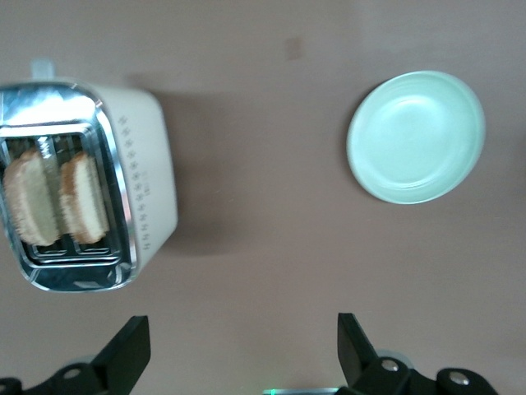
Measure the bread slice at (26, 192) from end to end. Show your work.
Actual size ≈ 9.4 cm
Edges: (19, 158), (39, 245)
Size in the image = √((39 − 19)² + (245 − 158)²) = 89 px
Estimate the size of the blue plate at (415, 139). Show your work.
Actual size ≈ 20.9 cm
Edges: (348, 137), (484, 137)
Size in the image = 484 − 348 = 136 px
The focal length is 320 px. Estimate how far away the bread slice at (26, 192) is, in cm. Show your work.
Depth = focal length × actual size / size in the image = 320 × 9.4 / 89 = 33.8 cm
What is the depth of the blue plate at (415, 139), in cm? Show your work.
Depth = focal length × actual size / size in the image = 320 × 20.9 / 136 = 49.2 cm
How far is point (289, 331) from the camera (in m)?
0.611
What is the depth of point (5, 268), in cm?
59.2
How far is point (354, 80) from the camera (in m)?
0.481
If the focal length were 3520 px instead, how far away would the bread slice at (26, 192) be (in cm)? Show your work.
Depth = focal length × actual size / size in the image = 3520 × 9.4 / 89 = 371.8 cm
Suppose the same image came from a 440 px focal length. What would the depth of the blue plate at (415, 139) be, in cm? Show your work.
Depth = focal length × actual size / size in the image = 440 × 20.9 / 136 = 67.6 cm
